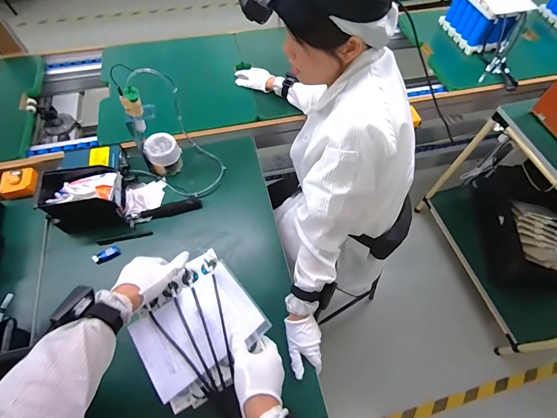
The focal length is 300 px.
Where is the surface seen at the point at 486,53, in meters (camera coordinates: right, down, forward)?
(0.808, -0.603, 1.163)

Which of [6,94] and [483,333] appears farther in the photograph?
[483,333]

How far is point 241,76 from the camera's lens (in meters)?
1.087

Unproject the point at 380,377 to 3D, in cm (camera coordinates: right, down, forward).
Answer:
(54.3, 89.4, 161.3)

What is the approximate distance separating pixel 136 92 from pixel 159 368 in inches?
23.74

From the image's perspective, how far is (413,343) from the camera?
1.618 metres

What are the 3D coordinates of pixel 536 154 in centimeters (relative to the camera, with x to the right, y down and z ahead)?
(88.2, -18.5, 102.3)

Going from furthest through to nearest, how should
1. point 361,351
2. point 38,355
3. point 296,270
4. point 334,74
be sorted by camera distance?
point 361,351, point 296,270, point 334,74, point 38,355

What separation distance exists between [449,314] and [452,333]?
92mm

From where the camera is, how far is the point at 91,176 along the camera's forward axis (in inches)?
31.75

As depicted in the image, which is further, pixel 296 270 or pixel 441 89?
pixel 441 89

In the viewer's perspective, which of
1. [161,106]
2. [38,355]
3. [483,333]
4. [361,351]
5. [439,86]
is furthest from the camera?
[361,351]

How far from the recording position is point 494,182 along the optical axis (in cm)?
152.7

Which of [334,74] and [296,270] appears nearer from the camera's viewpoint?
[334,74]

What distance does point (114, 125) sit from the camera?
1.035m

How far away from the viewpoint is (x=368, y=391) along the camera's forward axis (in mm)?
1604

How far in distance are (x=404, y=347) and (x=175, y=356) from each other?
146.3 centimetres

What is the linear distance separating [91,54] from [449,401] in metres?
2.076

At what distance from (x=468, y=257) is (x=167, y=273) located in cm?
166.0

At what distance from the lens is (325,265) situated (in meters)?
0.663

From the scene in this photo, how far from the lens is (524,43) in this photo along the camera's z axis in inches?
54.43

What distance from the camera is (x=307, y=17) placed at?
510mm

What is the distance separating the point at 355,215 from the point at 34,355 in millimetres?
573
